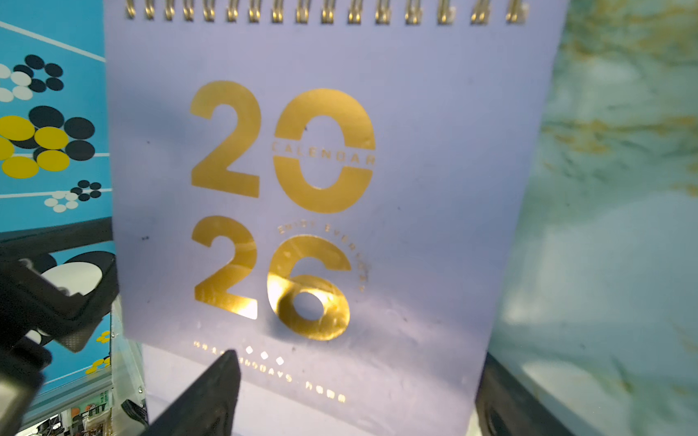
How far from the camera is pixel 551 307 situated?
82 mm

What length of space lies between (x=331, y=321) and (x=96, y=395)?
2.539ft

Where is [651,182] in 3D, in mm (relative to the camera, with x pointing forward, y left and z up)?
(66, -72, 8)

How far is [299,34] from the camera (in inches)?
3.10

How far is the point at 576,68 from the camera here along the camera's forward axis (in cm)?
7.1

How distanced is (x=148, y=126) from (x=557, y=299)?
0.149 m

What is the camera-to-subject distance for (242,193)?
0.099 metres

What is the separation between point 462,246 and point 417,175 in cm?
2.3

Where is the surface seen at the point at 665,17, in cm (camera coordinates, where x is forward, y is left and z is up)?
(6.1, -7.1, 4.2)

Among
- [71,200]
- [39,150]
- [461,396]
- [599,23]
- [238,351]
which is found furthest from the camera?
[71,200]

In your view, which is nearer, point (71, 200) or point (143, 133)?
point (143, 133)

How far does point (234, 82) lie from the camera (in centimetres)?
8.9

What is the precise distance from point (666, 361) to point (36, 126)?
0.511 metres

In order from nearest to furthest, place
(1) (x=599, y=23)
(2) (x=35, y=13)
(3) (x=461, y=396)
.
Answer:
1. (1) (x=599, y=23)
2. (3) (x=461, y=396)
3. (2) (x=35, y=13)

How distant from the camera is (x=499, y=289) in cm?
8.0

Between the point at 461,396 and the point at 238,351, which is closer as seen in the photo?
the point at 461,396

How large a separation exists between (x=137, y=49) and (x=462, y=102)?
4.40 inches

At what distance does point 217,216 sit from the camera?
4.14 inches

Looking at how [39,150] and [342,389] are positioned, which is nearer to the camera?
[342,389]

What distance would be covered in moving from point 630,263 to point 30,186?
1.753ft

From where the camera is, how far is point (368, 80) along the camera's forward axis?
0.076 m

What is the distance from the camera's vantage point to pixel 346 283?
9.5 cm

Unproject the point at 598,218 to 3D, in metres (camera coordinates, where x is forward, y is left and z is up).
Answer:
(0.073, -0.065, 0.000)
